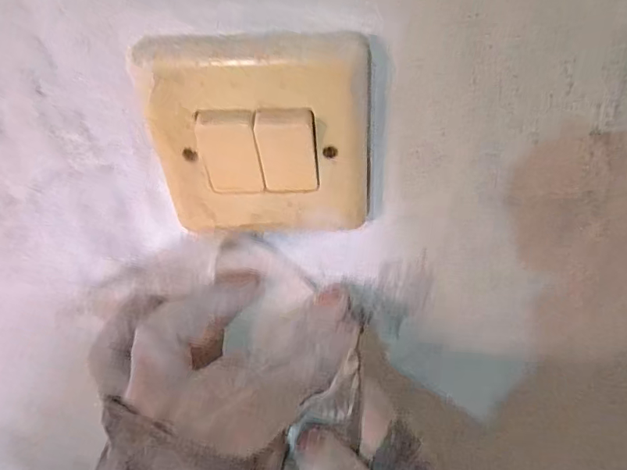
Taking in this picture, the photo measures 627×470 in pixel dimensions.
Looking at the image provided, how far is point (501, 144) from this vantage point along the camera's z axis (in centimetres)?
17.9

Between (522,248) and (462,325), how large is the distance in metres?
0.060

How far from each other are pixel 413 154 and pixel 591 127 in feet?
0.225

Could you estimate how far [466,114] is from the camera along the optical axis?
0.172 m

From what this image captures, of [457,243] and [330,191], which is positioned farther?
[457,243]

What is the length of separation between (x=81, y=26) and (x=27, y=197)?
8.4cm

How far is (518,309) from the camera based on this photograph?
0.237 metres

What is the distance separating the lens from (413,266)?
0.734ft

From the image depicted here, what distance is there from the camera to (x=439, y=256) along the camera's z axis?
0.716 feet

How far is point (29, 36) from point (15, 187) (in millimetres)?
69

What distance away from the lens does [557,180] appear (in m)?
0.188

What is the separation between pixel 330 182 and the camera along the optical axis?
18.4 cm

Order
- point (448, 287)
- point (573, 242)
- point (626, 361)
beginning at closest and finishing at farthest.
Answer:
point (573, 242) → point (448, 287) → point (626, 361)

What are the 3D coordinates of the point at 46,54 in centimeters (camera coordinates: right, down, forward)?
(-9.0, -6.2, 16.9)

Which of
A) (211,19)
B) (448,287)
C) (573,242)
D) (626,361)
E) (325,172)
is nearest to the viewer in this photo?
(211,19)

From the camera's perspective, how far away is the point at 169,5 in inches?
6.11

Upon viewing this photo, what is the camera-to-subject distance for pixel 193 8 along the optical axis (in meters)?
0.155

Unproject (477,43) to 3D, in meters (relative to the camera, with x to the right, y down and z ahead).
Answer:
(0.056, -0.065, 0.156)

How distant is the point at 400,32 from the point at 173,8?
0.074 metres

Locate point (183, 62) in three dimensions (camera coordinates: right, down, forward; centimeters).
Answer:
(-4.2, -5.7, 15.9)

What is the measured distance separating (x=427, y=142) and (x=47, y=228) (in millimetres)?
169

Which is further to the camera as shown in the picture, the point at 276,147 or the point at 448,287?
the point at 448,287

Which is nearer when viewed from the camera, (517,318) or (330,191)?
(330,191)
